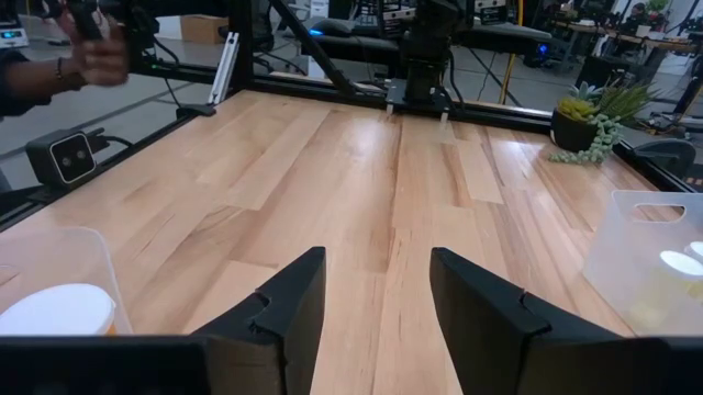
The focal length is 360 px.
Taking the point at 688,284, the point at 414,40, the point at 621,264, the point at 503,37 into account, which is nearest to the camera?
the point at 688,284

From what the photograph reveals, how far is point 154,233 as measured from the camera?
0.33m

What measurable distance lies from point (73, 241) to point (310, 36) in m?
0.54

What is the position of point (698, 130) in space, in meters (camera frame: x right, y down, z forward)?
(3.245, -0.662, 3.284)

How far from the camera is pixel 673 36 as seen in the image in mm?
3387

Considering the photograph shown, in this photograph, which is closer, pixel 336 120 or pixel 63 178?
pixel 63 178

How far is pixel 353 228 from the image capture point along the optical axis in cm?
36.5

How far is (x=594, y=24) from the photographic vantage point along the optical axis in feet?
12.84

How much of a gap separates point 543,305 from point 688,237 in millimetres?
380

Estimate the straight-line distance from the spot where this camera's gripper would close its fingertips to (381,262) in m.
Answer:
0.22

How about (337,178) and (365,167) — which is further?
(365,167)

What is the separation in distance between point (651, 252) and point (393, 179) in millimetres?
272

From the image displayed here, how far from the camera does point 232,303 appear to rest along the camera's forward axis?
0.27 meters

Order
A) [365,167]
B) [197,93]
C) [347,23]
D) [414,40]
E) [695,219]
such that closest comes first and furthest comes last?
[695,219] → [365,167] → [414,40] → [197,93] → [347,23]

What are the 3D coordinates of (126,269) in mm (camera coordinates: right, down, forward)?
(-179, 55, 284)

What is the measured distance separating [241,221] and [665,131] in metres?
4.35

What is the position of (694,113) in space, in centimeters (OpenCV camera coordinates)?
(328.4, -83.4, 335.5)

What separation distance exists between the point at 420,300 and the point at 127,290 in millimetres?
227

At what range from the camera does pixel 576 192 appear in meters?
0.49

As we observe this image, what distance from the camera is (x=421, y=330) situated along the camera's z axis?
26.5cm

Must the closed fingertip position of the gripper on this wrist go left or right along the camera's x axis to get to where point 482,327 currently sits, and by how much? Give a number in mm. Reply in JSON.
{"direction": "right", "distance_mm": 17}

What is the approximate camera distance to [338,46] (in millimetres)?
1082

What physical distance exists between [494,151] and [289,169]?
346 mm

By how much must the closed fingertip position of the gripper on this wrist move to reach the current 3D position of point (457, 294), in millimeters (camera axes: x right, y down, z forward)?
(15, 4, -24)

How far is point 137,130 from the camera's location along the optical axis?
50.8 centimetres

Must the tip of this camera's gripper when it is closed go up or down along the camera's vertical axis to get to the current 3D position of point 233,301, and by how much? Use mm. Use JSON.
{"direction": "down", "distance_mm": 57}

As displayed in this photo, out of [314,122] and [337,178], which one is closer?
[337,178]
